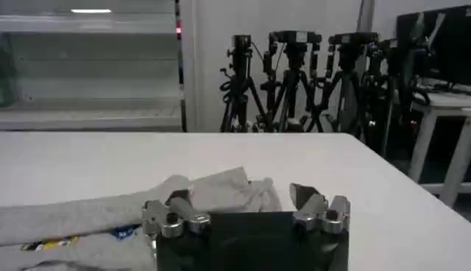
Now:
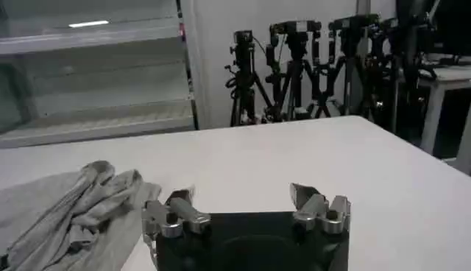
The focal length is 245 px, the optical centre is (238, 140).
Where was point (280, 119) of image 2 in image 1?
[271, 128]
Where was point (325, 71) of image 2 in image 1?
[321, 85]
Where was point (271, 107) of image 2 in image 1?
[263, 115]
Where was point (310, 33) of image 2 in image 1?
[310, 45]
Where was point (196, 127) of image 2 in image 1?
[184, 129]
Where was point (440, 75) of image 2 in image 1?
[434, 100]
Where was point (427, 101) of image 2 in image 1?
[418, 126]
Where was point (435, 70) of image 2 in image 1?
[429, 95]
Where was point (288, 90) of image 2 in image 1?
[283, 99]
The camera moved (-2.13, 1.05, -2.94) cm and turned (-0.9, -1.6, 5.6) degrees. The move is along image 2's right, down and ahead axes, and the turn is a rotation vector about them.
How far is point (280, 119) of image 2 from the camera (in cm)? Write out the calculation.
Match in image 1: (271, 128)
Lens distortion: small
Without the rotation = (271, 128) rotated by (0.9, 1.6, -5.6) degrees = (276, 121)
Disparity in x = 276 - 280 = -4 px, too small to triangulate
Depth ~ 119.6 cm
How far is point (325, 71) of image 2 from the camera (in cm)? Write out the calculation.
Match in image 1: (321, 85)
Lens distortion: small
Without the rotation = (321, 85) rotated by (0.9, 1.6, -5.6) degrees = (323, 72)
Disparity in x = 323 - 325 = -2 px, too small to triangulate
Depth ~ 138.5 cm
